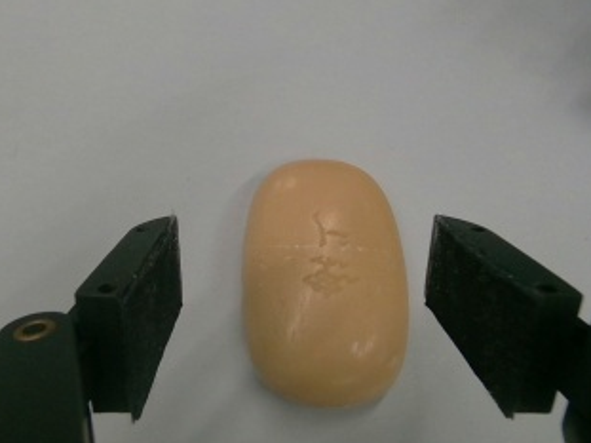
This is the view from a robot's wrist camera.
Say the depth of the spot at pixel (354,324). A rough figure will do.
14cm

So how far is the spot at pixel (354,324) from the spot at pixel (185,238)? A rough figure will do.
8cm

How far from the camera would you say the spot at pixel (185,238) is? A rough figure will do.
17cm

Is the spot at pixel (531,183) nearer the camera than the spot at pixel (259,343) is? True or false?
false

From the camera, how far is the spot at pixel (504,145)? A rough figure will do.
21cm

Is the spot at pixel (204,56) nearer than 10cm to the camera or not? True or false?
false

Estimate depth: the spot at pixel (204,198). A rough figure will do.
18cm

